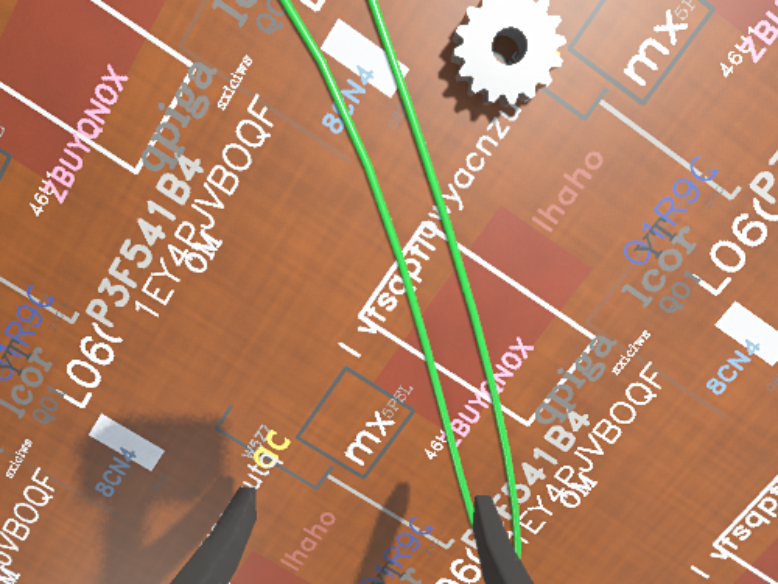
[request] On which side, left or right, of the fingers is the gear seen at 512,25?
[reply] right
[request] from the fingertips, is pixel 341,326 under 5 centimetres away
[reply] no
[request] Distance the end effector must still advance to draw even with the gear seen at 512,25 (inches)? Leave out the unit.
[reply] 2
